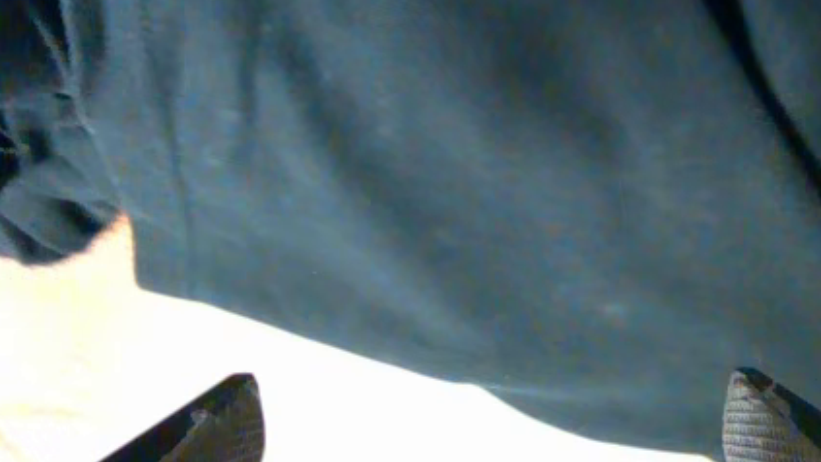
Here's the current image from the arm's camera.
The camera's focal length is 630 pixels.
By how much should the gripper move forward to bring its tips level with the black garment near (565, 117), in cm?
7.7 cm

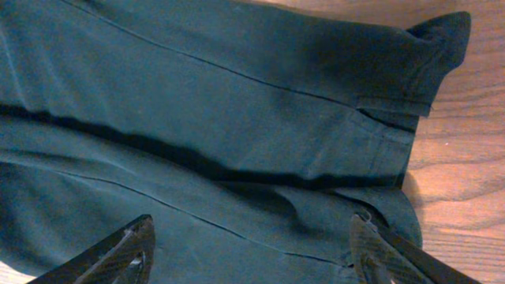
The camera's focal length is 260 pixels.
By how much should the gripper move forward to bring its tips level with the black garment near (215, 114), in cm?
11.9 cm

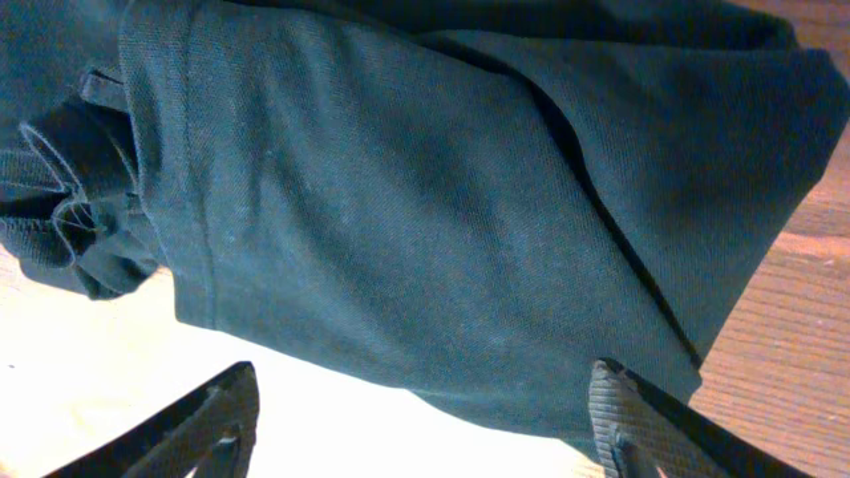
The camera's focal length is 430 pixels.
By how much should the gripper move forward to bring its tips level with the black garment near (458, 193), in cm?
6.2 cm

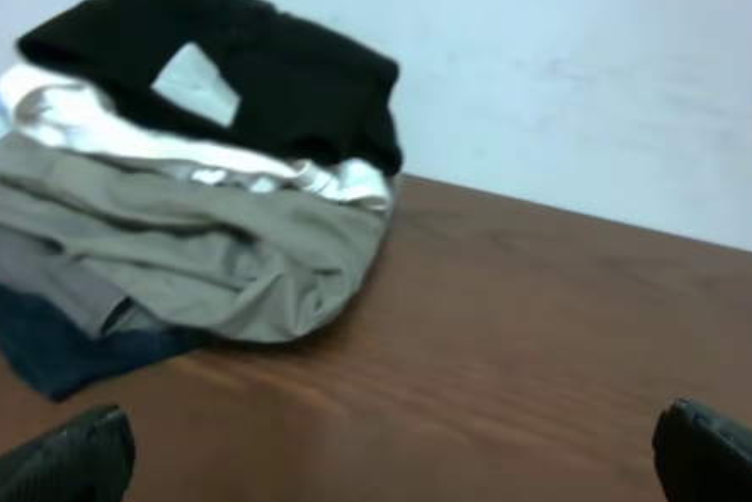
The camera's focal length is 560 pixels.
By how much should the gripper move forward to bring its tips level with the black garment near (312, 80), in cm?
32.2 cm

